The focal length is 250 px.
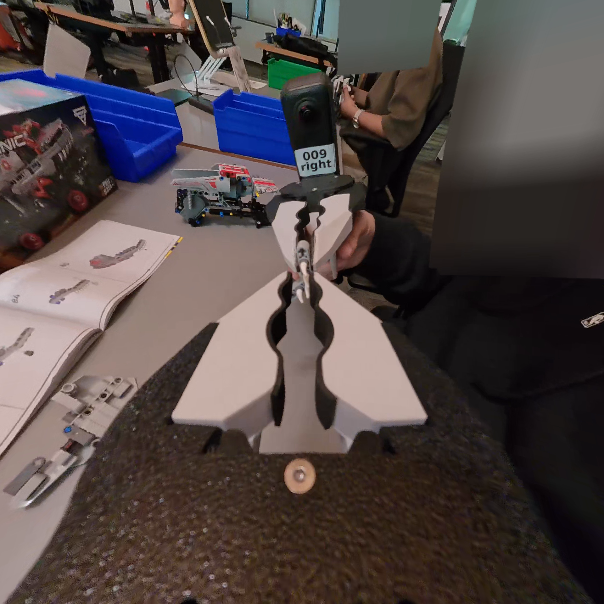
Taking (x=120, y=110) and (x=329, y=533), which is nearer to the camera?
(x=329, y=533)

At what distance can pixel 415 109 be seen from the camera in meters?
0.920

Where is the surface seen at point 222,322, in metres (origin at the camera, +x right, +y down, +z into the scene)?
(-0.030, 0.008, 0.096)

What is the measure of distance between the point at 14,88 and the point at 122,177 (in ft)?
0.536

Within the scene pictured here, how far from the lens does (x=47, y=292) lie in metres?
0.283

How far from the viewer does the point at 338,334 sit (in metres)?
0.092

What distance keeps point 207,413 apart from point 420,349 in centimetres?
30.1

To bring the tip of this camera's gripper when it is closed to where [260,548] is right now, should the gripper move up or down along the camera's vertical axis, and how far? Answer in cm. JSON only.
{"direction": "down", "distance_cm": 5.4}

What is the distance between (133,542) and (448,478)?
2.35 inches

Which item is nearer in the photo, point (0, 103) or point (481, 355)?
point (481, 355)

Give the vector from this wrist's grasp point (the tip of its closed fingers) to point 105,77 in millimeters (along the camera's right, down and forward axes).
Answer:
(-487, -542, 475)

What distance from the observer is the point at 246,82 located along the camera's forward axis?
1130 millimetres

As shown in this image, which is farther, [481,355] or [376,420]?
[481,355]

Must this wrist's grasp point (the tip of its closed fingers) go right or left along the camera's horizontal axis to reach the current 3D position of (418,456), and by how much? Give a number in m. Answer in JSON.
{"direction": "right", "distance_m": 0.026}

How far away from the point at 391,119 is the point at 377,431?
46.62 inches

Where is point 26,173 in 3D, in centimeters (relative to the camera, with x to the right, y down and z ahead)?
(-33.6, -15.7, 31.0)

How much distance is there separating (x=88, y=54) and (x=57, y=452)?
148.79 inches

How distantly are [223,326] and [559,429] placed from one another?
25.4 centimetres

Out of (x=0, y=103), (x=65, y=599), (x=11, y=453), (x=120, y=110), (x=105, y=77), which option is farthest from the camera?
(x=105, y=77)

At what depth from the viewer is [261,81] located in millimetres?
1429

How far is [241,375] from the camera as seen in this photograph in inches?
2.98

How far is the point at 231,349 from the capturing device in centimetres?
8.5

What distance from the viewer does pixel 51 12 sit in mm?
2127

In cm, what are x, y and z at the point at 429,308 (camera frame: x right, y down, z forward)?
(16.8, 0.9, 33.5)

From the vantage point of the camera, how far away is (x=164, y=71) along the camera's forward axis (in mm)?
3007

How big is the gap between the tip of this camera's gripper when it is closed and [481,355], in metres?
0.221

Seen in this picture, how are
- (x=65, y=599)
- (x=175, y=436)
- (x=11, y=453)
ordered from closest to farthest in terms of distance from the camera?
1. (x=65, y=599)
2. (x=175, y=436)
3. (x=11, y=453)
